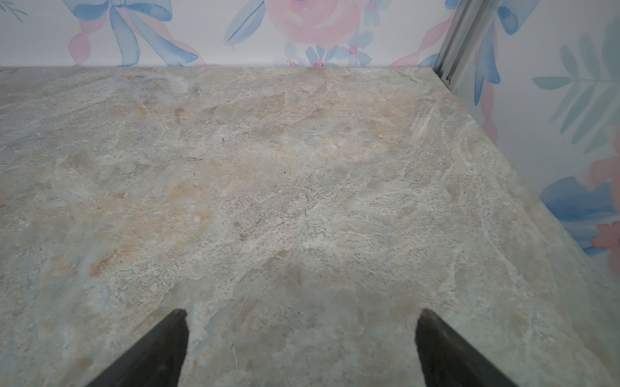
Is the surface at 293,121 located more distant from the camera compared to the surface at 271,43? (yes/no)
No.
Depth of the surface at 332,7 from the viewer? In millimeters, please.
Approximately 354 millimeters.
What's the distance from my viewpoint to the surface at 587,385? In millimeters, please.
Approximately 158 millimeters.
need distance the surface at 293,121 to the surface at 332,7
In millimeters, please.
Approximately 193 millimeters.
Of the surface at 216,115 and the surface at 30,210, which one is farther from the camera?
The surface at 216,115.
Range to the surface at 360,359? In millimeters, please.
Approximately 156 millimeters.
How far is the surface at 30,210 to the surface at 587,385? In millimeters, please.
Approximately 427 millimeters.
